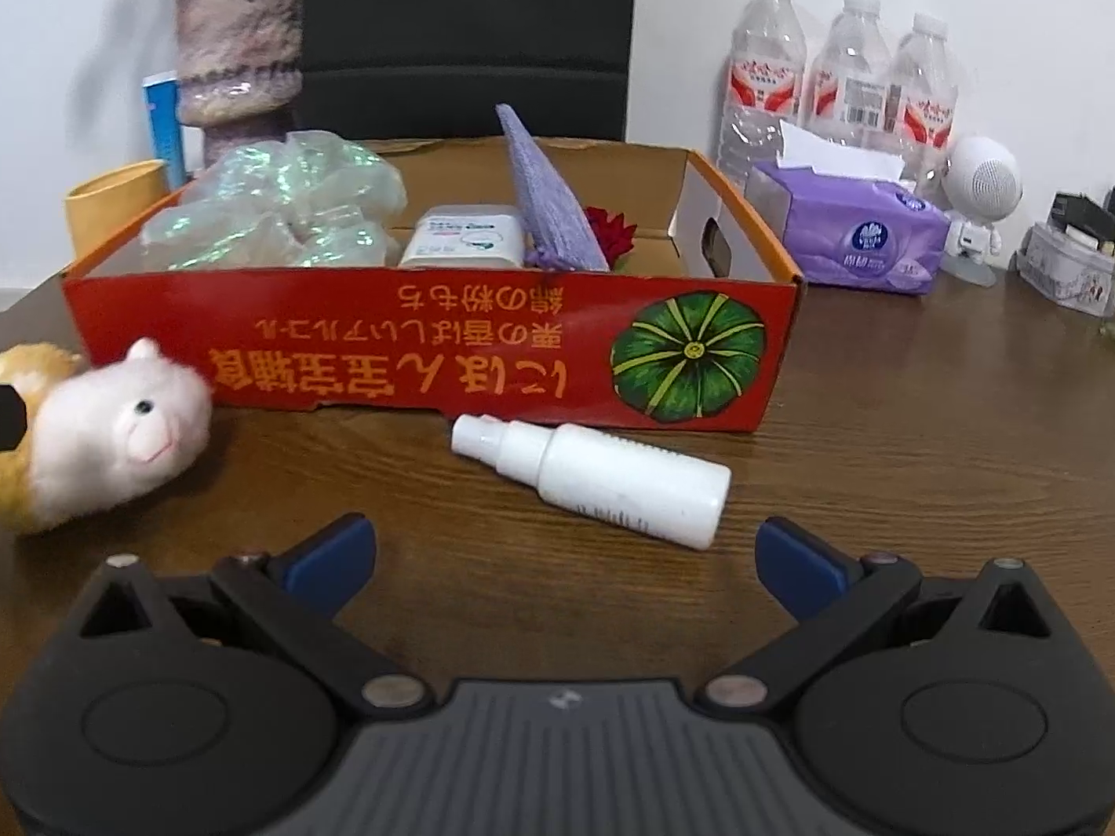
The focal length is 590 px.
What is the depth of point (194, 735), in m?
0.041
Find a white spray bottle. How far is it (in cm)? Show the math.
Position in the image: (598, 467)
Opposite edges: (576, 512), (599, 430)
Apparent size = √((599 - 576)² + (512 - 430)²) = 85 px
Physical size ≈ 2.8 cm
Depth = focal length × physical size / apparent size = 590 × 2.8 / 85 = 19.4 cm
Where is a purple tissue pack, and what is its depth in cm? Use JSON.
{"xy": [849, 231], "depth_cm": 35.1}
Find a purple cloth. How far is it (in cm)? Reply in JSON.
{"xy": [555, 207], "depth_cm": 25.7}
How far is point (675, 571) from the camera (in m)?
0.181
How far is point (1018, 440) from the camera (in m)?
0.244
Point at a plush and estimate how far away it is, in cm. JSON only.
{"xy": [88, 435], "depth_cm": 15.3}
